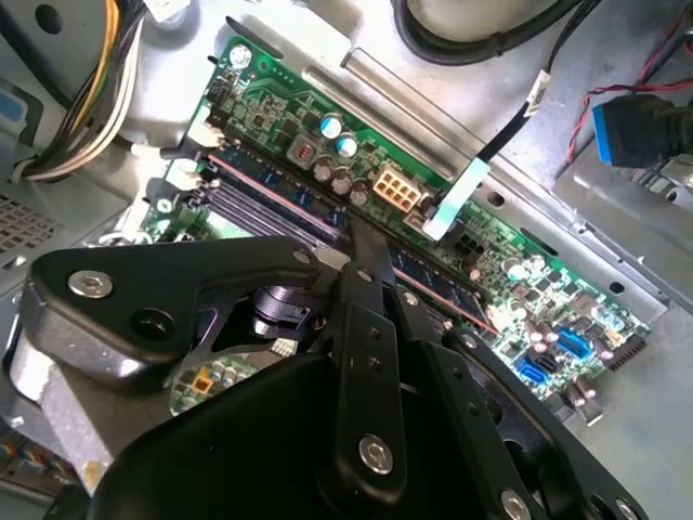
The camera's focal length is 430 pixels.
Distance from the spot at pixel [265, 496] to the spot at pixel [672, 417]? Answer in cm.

21.6

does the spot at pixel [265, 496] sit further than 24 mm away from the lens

yes

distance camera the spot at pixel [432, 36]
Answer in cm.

17.1

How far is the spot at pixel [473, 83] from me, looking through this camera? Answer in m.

0.181

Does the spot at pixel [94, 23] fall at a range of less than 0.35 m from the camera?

yes

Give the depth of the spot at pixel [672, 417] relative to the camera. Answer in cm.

19.5

